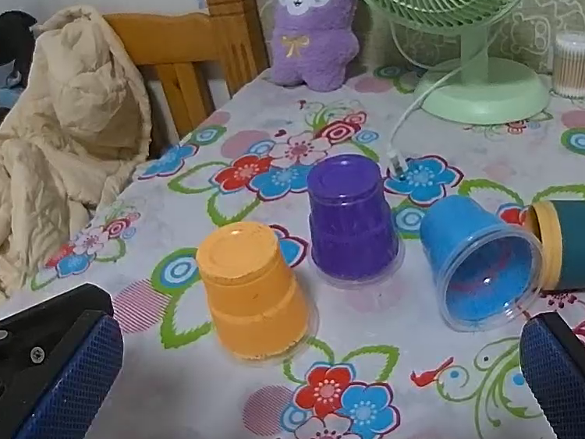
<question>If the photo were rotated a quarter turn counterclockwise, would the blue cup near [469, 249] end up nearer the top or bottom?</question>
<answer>top</answer>
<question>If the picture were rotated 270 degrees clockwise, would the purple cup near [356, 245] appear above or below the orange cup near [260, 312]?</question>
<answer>above</answer>
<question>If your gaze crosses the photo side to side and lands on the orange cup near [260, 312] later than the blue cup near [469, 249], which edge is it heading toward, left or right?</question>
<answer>left</answer>
